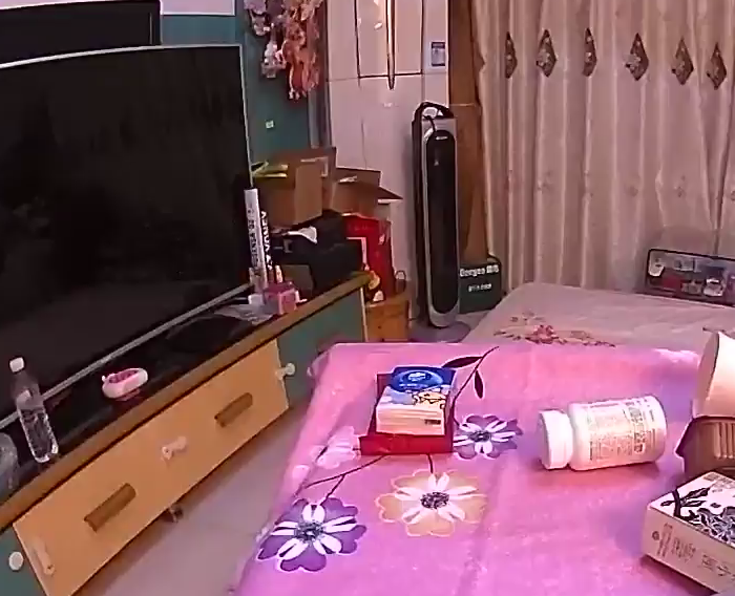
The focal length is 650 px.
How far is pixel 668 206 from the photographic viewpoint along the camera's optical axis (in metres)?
2.77

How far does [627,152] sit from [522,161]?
1.602 ft

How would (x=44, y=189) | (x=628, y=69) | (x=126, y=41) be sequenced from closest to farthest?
(x=44, y=189) → (x=126, y=41) → (x=628, y=69)

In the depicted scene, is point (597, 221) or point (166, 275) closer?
point (166, 275)

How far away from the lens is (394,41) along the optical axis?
2607 mm

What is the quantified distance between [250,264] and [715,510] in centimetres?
201.5

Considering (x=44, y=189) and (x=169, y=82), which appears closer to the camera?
(x=44, y=189)

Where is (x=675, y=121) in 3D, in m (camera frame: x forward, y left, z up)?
(2.650, -1.326, 0.874)

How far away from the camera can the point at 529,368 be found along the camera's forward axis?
55.4cm

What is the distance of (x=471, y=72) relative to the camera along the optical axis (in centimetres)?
294.0

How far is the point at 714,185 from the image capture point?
264.5 cm

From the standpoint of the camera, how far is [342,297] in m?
2.26

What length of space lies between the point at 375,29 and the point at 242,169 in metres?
0.90

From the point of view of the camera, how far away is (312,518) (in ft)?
1.35

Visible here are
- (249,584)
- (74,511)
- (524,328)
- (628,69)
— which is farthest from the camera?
(628,69)

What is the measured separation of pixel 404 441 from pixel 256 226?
1.76 m

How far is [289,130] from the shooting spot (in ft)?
8.82

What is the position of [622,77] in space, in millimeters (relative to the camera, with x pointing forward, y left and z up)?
(2667, -1066, 1054)

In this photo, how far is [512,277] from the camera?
121.59 inches

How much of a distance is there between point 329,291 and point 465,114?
48.42 inches

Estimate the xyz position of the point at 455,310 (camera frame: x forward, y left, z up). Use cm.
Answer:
(269.6, -36.5, -5.1)

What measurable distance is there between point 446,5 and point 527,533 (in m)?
2.66

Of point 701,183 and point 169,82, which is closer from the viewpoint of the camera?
point 169,82
